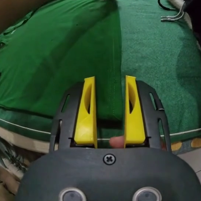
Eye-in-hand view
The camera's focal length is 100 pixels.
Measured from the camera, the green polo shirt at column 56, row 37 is 31.7 cm away.
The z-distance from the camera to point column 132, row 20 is 26.7 cm.
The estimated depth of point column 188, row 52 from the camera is 19.8 cm.
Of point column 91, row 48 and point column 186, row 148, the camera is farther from point column 91, row 48.
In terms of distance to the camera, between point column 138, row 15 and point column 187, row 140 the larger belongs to point column 138, row 15.
